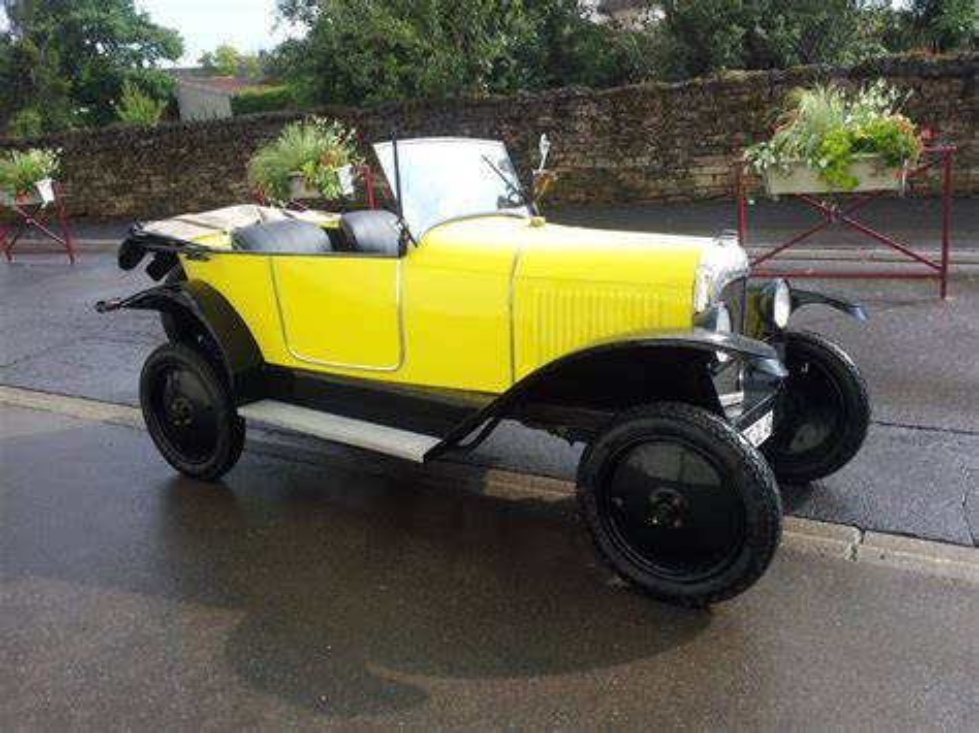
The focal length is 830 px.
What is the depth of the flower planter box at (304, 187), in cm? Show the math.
Edge pixels: (289, 193), (320, 193)
Actual size ~ 33.9 cm
Size in pixels = 320 - 289 = 31 px
Depth = focal length * actual size / size in pixels = 830 * 33.9 / 31 = 907.6 cm
